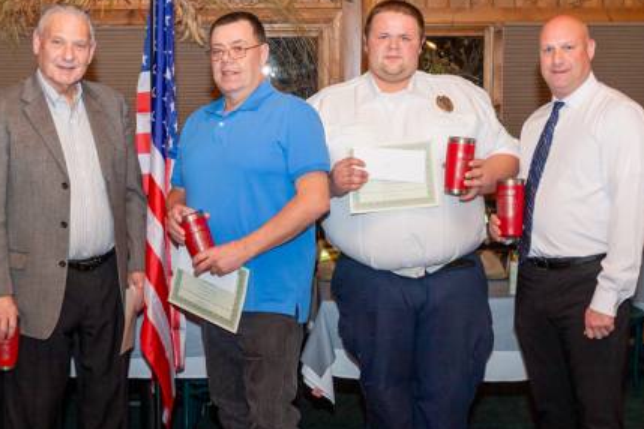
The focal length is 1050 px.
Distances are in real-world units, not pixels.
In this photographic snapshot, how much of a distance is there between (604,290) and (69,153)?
1628 mm

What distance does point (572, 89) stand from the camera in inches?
126

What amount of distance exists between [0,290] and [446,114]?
146 cm

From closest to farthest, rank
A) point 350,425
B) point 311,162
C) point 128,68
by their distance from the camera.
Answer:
point 311,162
point 350,425
point 128,68

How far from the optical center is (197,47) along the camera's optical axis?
7.06 metres

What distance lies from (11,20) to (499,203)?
368cm

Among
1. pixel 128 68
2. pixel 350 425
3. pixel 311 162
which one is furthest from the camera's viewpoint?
pixel 128 68

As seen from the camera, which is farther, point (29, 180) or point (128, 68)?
point (128, 68)

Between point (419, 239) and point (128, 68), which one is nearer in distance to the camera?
point (419, 239)

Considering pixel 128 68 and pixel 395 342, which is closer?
pixel 395 342

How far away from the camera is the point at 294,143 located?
3.01 m

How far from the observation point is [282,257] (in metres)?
3.08

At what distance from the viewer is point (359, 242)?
10.8 ft

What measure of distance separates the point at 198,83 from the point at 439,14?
166 cm

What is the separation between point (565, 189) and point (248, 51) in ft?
3.34

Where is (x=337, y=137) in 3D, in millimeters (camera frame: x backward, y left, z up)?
(-3312, -47, 241)

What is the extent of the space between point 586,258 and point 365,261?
2.19 ft

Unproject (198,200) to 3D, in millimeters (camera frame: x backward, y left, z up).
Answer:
(-3134, 366, 42)

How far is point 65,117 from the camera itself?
3.20 meters

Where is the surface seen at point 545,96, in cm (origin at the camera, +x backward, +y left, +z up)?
(-715, -150, 79)

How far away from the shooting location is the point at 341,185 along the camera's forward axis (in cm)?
316

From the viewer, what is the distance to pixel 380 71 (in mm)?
3285

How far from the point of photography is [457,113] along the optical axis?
11.0 feet
